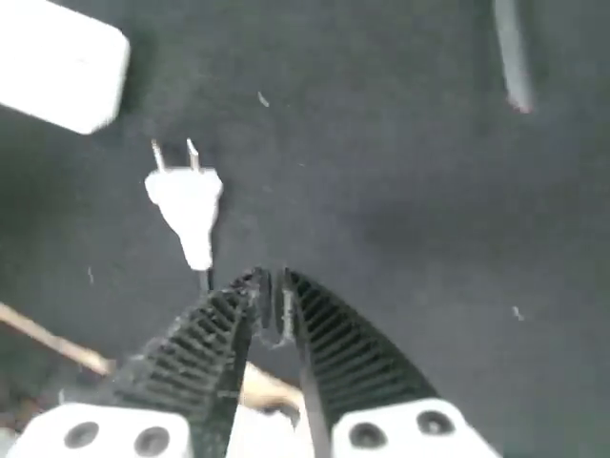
the surface at (198, 18) → the small white two-prong plug at (186, 204) length - 7 cm
depth of the surface at (161, 79) - 15 cm
range to the small white two-prong plug at (186, 204) - 17 cm
closest between the surface at (43, 367) and the white rectangular socket at (62, 62) - the white rectangular socket at (62, 62)
